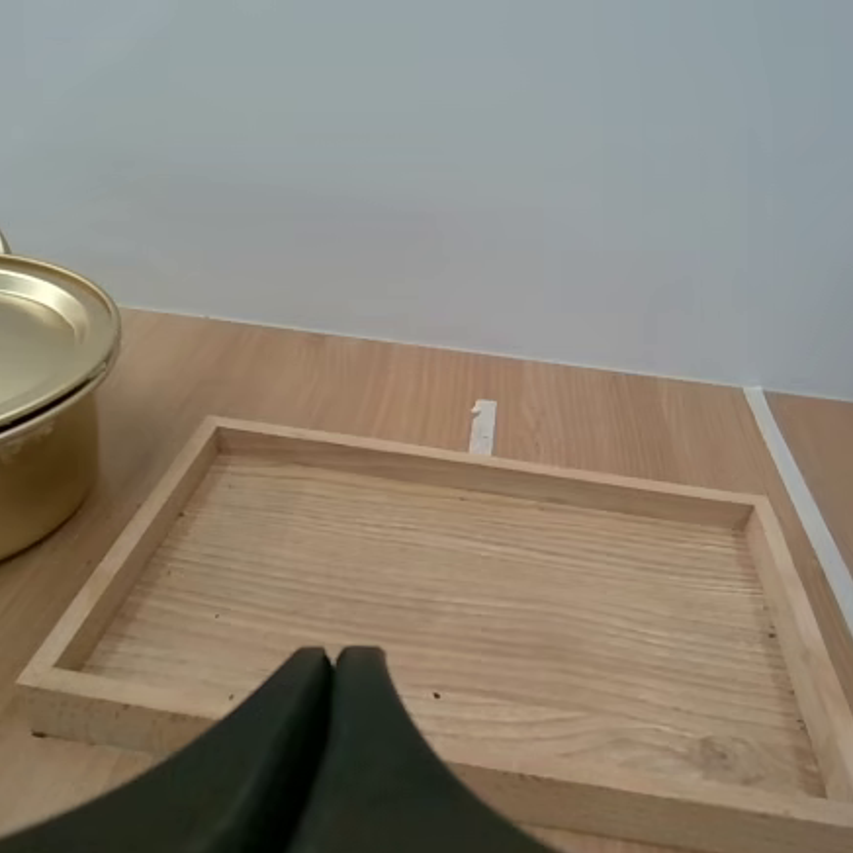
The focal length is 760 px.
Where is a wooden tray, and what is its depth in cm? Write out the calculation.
Location: (603, 640)
Endpoints: (98, 568), (841, 693)
Size in pixels = sqrt((841 - 98)**2 + (693 - 568)**2) = 753 px
Actual size ~ 25.9 cm
Distance from the camera = focal length * actual size / size in pixels = 760 * 25.9 / 753 = 26.1 cm
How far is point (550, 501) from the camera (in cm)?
34.6
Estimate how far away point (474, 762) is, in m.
0.22
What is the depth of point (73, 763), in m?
0.23
